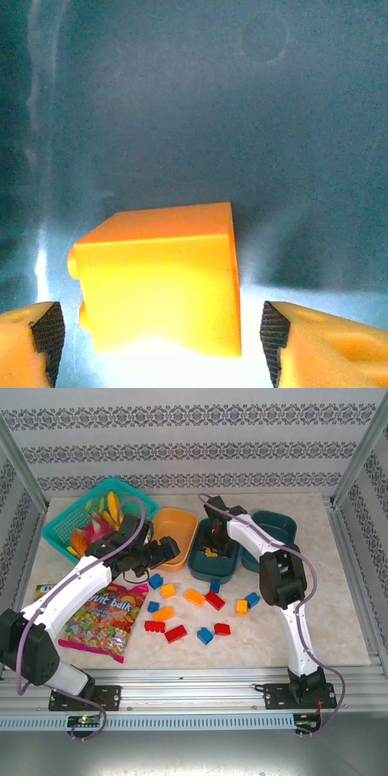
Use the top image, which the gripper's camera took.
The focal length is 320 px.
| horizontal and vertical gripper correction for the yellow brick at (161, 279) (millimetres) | left: 1, then up: 22 |
